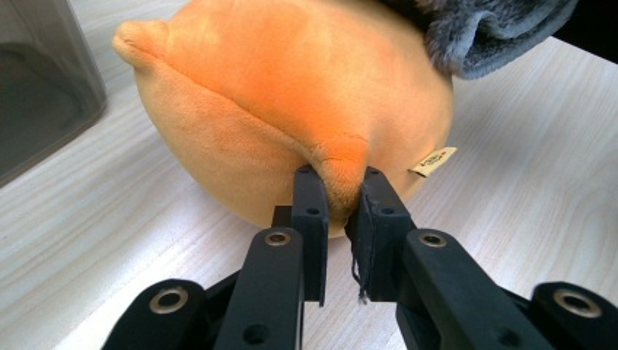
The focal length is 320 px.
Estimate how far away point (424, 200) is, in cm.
19.2
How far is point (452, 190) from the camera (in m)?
0.199
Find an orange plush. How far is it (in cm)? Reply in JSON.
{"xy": [292, 95], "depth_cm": 10.1}
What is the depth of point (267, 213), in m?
0.115
